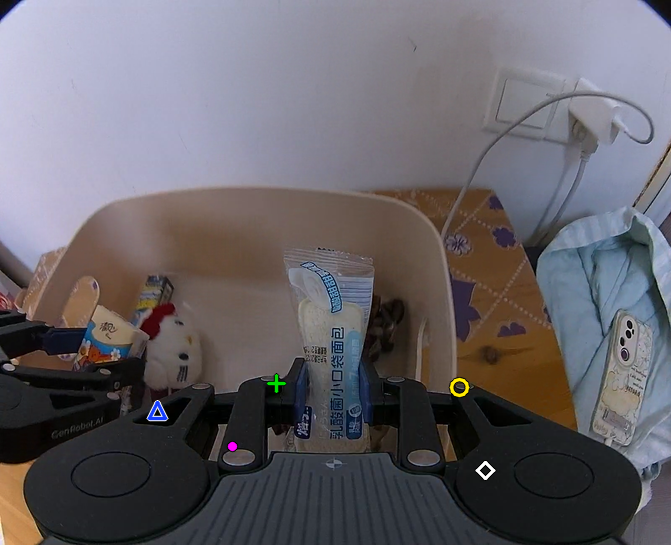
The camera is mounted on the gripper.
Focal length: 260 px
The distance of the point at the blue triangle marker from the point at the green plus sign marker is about 4.8 centimeters.
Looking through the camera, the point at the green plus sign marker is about 9.5 centimeters away.
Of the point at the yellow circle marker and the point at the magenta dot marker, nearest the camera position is the point at the magenta dot marker.
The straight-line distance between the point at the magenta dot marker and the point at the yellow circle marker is 8.1 centimeters.
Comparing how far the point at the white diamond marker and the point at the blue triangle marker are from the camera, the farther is the point at the blue triangle marker.
